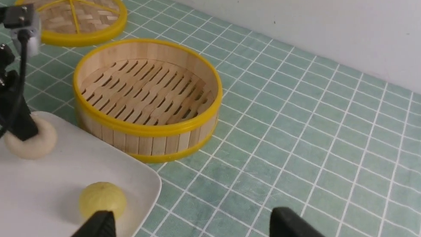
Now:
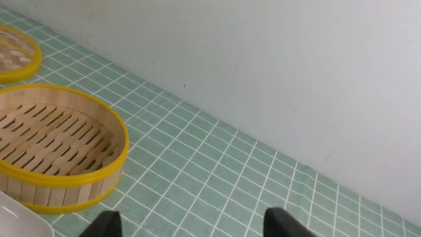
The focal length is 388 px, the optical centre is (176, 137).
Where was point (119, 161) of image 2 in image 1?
[213, 108]
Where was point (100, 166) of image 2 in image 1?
[196, 114]
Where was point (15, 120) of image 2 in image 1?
[111, 77]
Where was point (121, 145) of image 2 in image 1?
[214, 91]
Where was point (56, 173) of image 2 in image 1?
[155, 123]
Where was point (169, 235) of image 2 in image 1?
[273, 178]
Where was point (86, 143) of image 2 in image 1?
[179, 93]
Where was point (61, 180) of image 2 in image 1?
[160, 129]
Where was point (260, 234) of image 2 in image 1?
[374, 172]
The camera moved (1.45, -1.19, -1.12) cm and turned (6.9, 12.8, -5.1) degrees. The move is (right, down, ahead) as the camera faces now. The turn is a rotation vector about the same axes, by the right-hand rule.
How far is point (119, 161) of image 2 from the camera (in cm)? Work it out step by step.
Same point in image 1: (213, 108)
Lens distortion: small
Without the rotation = (213, 108) rotated by (-6.9, -12.8, 5.1) degrees = (126, 154)
Parallax in x = 126 - 119 = 7 px, too small to triangulate
Depth ≈ 56.2 cm
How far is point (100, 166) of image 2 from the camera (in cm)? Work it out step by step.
Same point in image 1: (196, 114)
Lens distortion: small
Without the rotation = (196, 114) rotated by (-6.9, -12.8, 5.1) degrees = (109, 159)
Parallax in x = 109 - 100 = 9 px, too small to triangulate
Depth ≈ 60.6 cm
